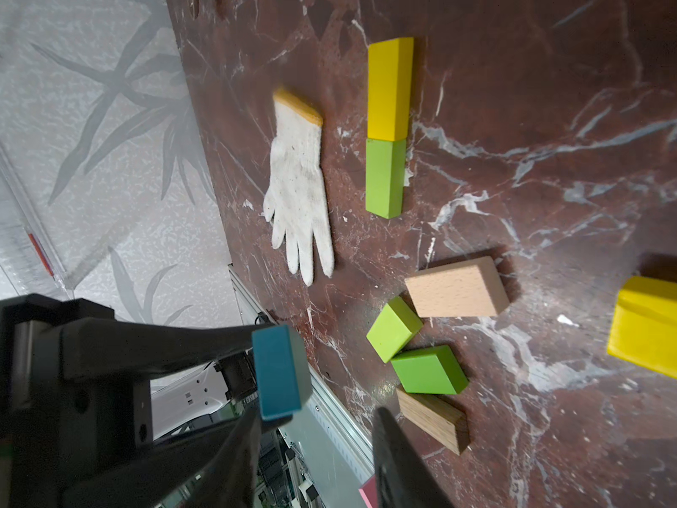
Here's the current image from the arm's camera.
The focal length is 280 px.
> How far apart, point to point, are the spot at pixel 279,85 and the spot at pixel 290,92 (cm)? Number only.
2.2
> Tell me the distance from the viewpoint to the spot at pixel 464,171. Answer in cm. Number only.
16.8
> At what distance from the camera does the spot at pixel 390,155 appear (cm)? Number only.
18.9
